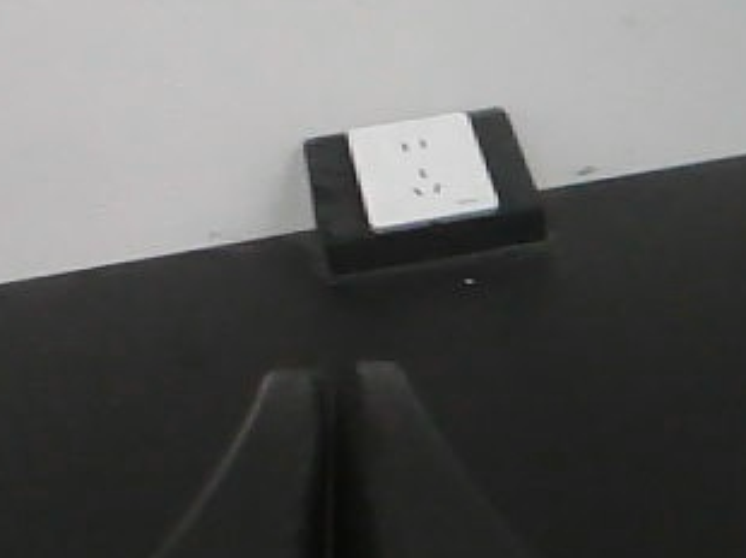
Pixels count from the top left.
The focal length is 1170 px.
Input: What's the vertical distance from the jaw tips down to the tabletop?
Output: 10.3 inches
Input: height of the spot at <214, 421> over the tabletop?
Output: 0.0 inches
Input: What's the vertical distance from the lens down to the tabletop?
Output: 12.9 inches
